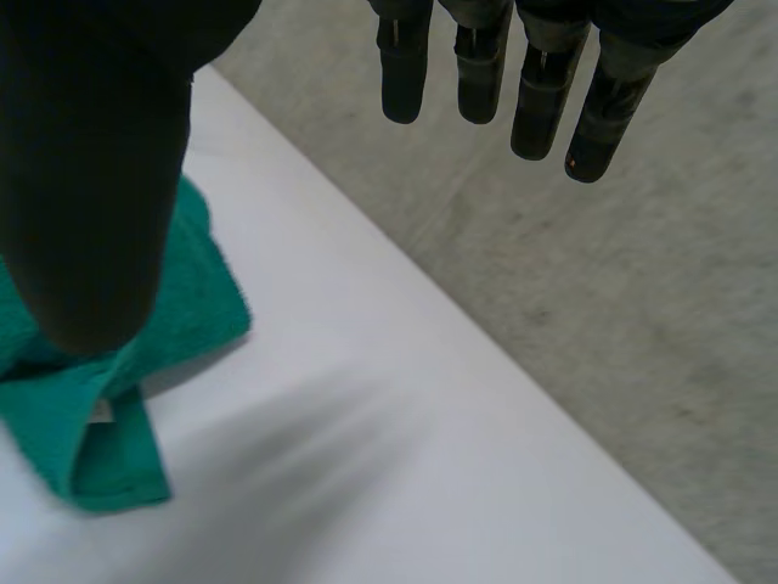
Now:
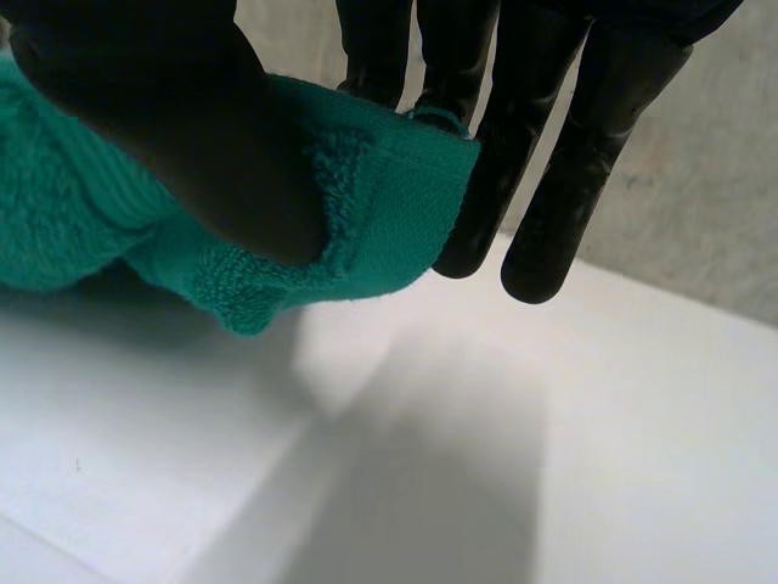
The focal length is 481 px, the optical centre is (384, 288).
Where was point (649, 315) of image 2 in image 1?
[647, 550]
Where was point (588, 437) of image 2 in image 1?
out of view
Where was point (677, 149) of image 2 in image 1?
[738, 409]
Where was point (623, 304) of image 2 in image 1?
[628, 527]
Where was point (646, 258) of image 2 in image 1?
[667, 482]
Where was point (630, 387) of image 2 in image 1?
out of view
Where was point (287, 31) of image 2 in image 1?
[445, 142]
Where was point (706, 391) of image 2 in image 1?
out of view
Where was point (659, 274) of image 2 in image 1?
[673, 501]
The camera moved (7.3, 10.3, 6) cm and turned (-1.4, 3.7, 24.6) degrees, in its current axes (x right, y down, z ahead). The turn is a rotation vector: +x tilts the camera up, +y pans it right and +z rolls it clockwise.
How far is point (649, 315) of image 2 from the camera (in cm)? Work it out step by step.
Same point in image 1: (647, 550)
Lens distortion: small
Without the rotation = (647, 550) rotated by (1.4, -3.7, -24.6) degrees = (684, 406)
Shift in y = 406 - 315 = 91 px
Pixels from centre = 406 - 288 = 118 px
Depth = (focal length * move down - pixels from centre * move ahead) / shift = (481 * 10.3 - 118 * 6) / 91 = (4954.3 - 708) / 91 = 4246.3 / 91 = 46.7 cm
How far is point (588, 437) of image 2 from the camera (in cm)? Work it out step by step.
Same point in image 1: out of view, so can't triangulate
Depth ~ 24.0 cm
